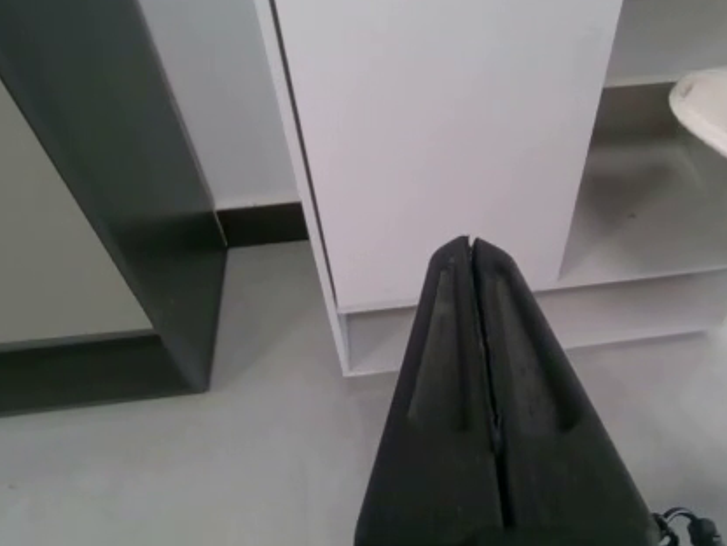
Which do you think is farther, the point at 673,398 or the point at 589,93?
the point at 673,398

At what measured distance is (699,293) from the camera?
2.440 ft

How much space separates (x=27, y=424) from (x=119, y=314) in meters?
0.26

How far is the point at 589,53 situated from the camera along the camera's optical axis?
46.0 centimetres

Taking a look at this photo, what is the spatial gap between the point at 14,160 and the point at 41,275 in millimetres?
139

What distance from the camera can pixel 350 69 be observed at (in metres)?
0.46

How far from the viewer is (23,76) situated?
18.31 inches

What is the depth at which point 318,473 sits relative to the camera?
69.5 centimetres

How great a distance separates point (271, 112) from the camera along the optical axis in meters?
0.81

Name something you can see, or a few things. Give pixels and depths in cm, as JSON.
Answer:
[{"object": "bottom board", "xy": [654, 223], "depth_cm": 71.0}]

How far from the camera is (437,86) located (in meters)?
0.48

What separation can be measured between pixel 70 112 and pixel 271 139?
339 mm

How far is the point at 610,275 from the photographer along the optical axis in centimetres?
67.0

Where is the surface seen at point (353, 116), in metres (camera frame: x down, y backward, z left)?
(-0.133, -0.493, 0.007)

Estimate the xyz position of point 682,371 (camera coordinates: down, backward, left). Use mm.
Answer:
(135, -735, -435)

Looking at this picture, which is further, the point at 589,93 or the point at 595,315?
the point at 595,315

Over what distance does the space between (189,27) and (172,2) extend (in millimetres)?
32
